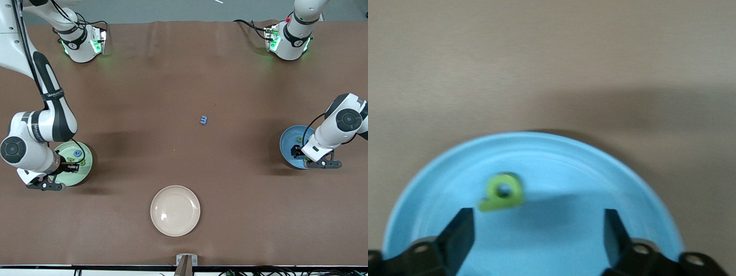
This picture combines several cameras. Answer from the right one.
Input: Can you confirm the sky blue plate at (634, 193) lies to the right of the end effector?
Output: yes
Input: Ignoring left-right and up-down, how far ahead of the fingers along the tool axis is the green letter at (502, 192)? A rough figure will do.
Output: 2 cm
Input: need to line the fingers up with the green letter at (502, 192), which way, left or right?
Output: left
